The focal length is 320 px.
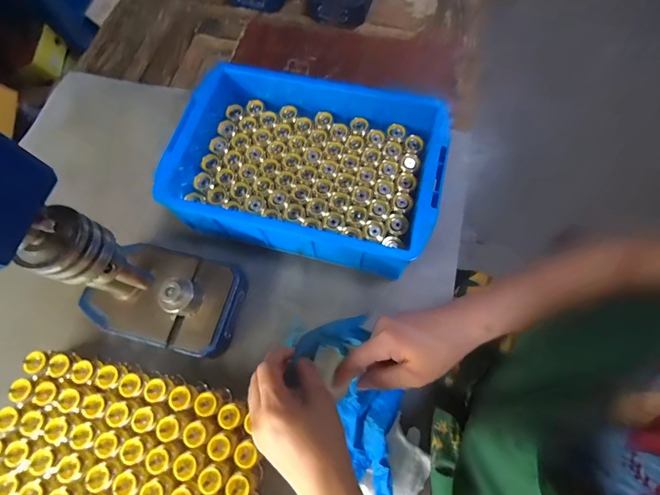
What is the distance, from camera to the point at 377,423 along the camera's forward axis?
0.381 meters

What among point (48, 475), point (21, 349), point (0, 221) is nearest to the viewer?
point (0, 221)

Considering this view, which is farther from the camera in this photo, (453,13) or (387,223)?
(453,13)

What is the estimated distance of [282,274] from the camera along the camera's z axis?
1.561ft

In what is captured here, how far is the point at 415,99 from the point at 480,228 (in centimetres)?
78.2

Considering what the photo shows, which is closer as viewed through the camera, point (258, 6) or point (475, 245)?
point (258, 6)

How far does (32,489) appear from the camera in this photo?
1.161ft

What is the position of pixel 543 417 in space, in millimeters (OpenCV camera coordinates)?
(153, 122, 232)

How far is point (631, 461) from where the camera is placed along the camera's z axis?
6.86 inches

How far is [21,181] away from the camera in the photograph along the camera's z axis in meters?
0.175

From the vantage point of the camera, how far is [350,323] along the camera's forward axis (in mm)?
423

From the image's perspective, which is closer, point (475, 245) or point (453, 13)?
point (453, 13)

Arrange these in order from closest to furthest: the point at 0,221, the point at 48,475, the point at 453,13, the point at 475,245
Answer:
the point at 0,221
the point at 48,475
the point at 453,13
the point at 475,245

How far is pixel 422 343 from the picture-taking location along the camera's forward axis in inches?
11.52

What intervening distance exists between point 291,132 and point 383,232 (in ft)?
0.698

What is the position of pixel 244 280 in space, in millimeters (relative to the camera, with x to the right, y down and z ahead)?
(-125, 48, 473)

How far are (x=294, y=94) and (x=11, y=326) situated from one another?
527mm

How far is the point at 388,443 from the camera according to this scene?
37.5 cm

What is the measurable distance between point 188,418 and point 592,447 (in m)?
0.392

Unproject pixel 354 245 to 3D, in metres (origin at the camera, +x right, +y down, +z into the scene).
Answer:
(0.029, -0.002, 0.380)

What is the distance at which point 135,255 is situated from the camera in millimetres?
431

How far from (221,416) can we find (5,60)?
1.480 m

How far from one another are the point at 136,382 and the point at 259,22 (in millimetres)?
682
